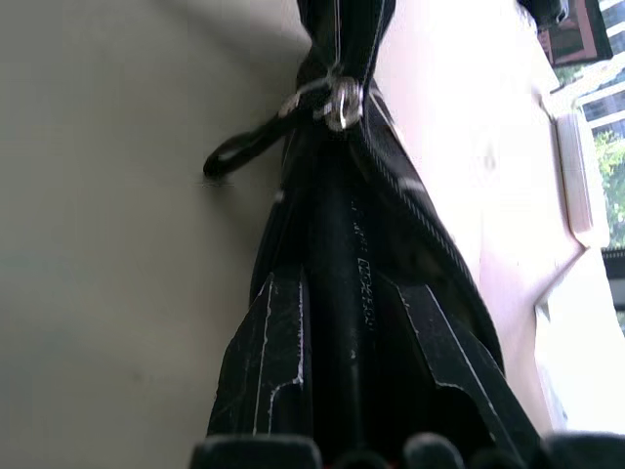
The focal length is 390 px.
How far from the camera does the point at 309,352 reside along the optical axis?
6.2 centimetres

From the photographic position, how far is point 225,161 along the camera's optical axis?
136mm

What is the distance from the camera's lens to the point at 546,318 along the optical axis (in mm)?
332

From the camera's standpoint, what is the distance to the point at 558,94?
1.760 feet

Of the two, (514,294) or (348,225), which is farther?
(514,294)

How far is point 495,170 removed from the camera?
0.361m

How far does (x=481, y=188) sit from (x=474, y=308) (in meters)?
0.277

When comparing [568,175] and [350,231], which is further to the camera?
[568,175]

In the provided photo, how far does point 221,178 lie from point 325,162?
5.7 cm

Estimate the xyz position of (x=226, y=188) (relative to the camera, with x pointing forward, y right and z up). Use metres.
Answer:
(0.147, -0.031, 0.017)

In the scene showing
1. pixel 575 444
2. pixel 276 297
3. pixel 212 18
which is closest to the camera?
pixel 575 444

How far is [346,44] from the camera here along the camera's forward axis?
0.318 ft

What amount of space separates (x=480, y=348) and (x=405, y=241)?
0.115ft

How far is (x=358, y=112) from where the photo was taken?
95mm

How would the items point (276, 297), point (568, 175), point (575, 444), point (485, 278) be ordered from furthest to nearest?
point (568, 175) > point (485, 278) > point (276, 297) > point (575, 444)

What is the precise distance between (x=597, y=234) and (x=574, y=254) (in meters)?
0.036

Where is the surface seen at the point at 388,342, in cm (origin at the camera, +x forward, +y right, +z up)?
(7.4, 1.5, -2.1)

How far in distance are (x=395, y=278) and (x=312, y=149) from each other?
40 millimetres

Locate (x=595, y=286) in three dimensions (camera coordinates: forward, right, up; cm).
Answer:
(48.2, 36.3, -6.7)

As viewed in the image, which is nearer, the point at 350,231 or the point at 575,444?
the point at 575,444

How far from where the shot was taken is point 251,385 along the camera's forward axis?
0.187ft

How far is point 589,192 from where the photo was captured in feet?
1.608

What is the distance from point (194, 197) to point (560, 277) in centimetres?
42.5
